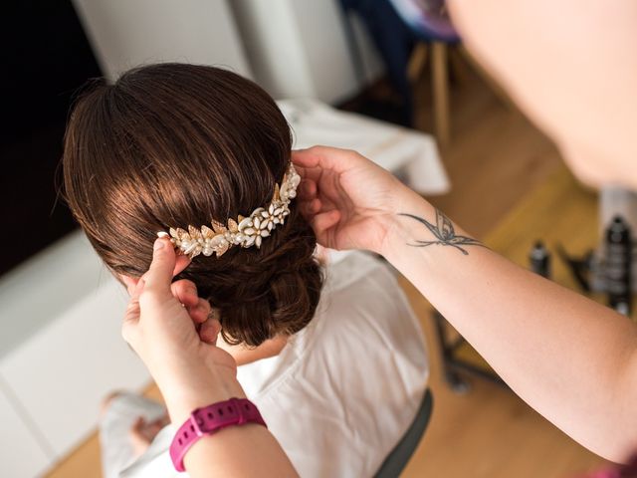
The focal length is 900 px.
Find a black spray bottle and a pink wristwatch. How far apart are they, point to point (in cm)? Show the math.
Black spray bottle: at (618, 266), depth ≈ 127.4 cm
Pink wristwatch: at (211, 424), depth ≈ 66.2 cm
Difference across the image ≈ 51.4 cm
Depth difference = 127.4 - 66.2 = 61.2 cm
Distance = sqrt(difference across the image^2 + depth difference^2) = sqrt(51.4^2 + 61.2^2) = 79.9 cm
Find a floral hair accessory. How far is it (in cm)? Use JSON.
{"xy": [239, 226], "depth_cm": 78.6}
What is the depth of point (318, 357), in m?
0.863
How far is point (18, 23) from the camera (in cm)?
144.5
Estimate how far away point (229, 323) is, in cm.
83.8
